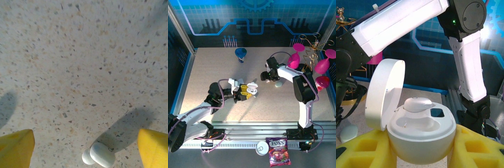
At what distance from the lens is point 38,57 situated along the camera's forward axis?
12.8 cm

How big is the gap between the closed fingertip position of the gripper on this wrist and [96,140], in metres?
0.03

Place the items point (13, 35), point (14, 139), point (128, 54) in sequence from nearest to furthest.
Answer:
point (14, 139)
point (128, 54)
point (13, 35)

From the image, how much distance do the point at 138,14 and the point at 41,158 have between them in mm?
156

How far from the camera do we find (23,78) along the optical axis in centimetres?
13.2

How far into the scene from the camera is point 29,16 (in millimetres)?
129

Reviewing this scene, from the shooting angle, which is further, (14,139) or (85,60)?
(85,60)

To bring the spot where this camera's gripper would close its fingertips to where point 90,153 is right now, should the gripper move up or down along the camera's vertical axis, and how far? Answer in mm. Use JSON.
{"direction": "down", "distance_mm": 22}

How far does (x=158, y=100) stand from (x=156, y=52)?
0.126ft

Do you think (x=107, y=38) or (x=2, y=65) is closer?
(x=107, y=38)

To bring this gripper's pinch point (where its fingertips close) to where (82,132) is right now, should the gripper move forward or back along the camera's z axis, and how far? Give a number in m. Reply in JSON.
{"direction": "forward", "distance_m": 0.030}

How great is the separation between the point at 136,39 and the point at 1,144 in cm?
11.6

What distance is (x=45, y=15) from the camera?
125 mm

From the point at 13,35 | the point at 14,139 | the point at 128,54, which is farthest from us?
the point at 13,35

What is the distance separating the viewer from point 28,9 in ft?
0.42

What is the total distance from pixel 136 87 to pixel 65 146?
8.3 cm

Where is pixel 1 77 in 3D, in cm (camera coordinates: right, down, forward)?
(-8.4, -0.6, 13.7)

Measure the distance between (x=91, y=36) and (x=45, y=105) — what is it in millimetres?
75

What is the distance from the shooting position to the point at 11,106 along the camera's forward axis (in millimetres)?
136

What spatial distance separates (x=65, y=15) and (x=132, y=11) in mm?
56

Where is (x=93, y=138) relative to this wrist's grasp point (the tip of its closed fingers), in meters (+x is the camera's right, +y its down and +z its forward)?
(0.007, 0.013, 0.028)

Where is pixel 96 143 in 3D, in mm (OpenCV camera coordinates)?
(11, 51, 117)

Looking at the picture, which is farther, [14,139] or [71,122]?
[71,122]

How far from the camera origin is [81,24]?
0.392ft

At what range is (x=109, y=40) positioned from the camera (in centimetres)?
11.5

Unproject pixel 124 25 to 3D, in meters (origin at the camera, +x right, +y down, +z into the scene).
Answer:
(0.033, -0.048, 0.112)

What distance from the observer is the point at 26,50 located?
0.13 m
